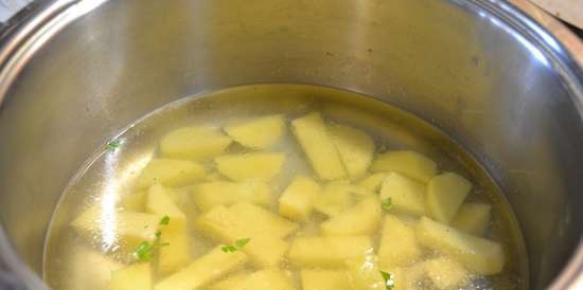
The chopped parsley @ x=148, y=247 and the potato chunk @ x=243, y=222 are 0.04m apart.
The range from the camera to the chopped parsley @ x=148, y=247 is 0.43m.
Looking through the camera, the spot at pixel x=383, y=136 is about 0.49m away.
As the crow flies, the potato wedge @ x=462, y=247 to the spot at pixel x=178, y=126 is 0.15m.
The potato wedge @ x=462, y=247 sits 0.43m from the camera.
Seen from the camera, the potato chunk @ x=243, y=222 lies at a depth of 0.44m.
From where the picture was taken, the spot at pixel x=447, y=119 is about 0.49m away.
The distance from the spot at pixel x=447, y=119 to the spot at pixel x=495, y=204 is 0.05m.
